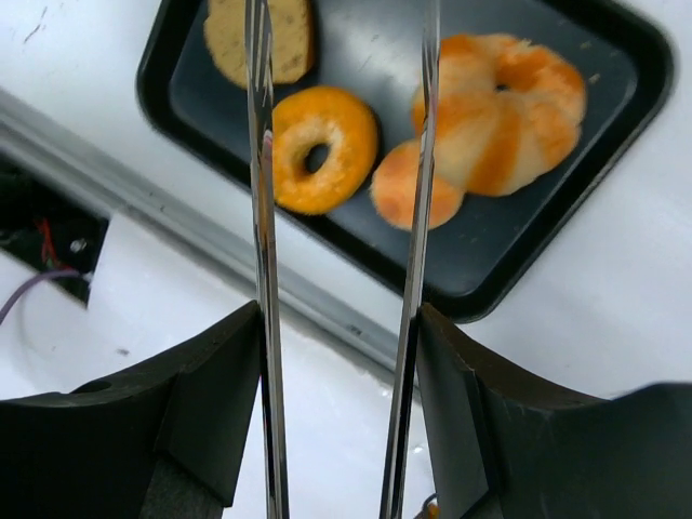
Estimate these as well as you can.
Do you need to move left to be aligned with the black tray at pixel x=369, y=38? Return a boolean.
false
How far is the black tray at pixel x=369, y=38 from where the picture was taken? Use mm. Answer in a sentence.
Seen from the camera, the black tray at pixel x=369, y=38 lies at a depth of 313 millimetres.
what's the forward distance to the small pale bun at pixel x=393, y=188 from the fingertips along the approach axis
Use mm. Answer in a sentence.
Only counting the approach direction, the small pale bun at pixel x=393, y=188 is forward of the fingertip plane by 152 millimetres.
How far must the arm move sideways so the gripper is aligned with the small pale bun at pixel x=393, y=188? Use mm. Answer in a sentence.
With respect to the gripper tips, the lateral displacement of the small pale bun at pixel x=393, y=188 is 32 millimetres to the right.
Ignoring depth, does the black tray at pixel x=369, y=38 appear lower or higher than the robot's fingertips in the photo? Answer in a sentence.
The black tray at pixel x=369, y=38 is higher in the photo.
